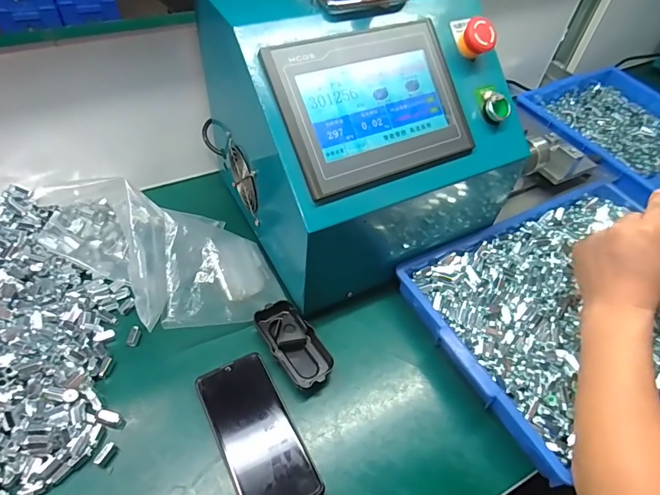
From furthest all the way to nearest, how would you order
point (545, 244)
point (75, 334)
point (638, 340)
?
1. point (545, 244)
2. point (75, 334)
3. point (638, 340)

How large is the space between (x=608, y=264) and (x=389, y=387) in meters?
0.263

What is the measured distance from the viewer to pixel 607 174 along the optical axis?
27.92 inches

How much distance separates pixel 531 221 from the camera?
24.14 inches

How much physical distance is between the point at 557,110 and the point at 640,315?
597 millimetres

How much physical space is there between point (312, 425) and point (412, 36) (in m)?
0.428

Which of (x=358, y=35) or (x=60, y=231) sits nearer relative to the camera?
(x=358, y=35)

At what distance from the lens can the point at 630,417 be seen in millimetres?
351

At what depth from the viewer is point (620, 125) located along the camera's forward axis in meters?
0.834

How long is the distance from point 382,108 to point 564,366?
13.63 inches

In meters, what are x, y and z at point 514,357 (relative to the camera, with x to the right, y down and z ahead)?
(0.209, 0.125, 0.468)

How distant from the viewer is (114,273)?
1.733 ft

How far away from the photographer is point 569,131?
0.784 m

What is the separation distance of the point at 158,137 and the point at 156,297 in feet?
0.848

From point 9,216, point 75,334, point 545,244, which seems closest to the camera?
point 75,334

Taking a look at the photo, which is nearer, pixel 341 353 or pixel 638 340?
pixel 638 340

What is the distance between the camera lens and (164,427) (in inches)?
16.52

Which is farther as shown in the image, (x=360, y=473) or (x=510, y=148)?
(x=510, y=148)

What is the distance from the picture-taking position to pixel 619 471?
1.085ft

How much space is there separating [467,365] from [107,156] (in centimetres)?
52.9

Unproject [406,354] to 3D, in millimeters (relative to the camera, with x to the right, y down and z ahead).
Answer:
(93, 132, 505)

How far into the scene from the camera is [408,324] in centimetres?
52.6

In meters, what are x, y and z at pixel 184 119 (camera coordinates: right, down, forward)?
(-0.208, -0.182, 0.599)
